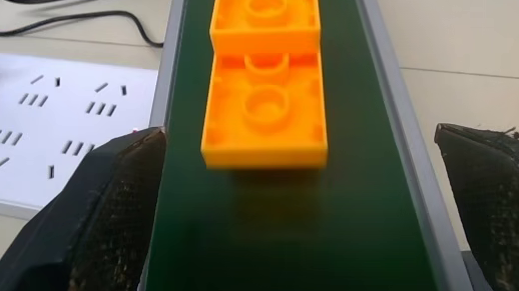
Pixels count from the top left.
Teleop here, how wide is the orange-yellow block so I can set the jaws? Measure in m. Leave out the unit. 0.034
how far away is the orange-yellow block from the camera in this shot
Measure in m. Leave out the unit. 0.120
